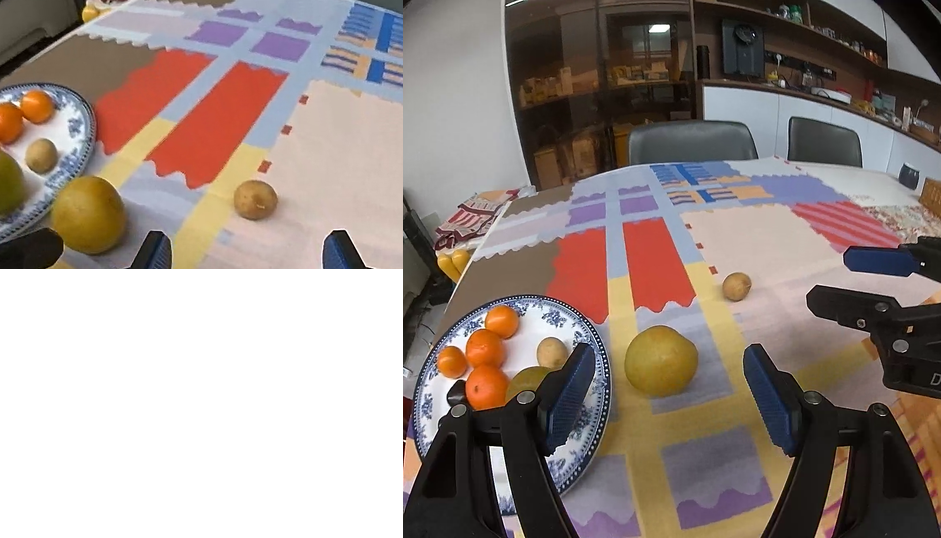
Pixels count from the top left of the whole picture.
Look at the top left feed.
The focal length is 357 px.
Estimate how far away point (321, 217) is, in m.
0.24
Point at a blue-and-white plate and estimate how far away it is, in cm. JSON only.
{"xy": [75, 116], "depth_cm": 29.9}
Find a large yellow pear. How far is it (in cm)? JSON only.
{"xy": [89, 214], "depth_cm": 18.5}
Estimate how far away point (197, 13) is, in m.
0.50
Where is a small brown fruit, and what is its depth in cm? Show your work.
Position in the image: (254, 199)
Endpoints: (235, 190), (275, 211)
Apparent span = sqrt((275 - 235)^2 + (211 - 190)^2) = 45 px
Real span: about 2.9 cm
Depth = focal length * real span / apparent span = 357 * 2.9 / 45 = 23.0 cm
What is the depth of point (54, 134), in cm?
28.6
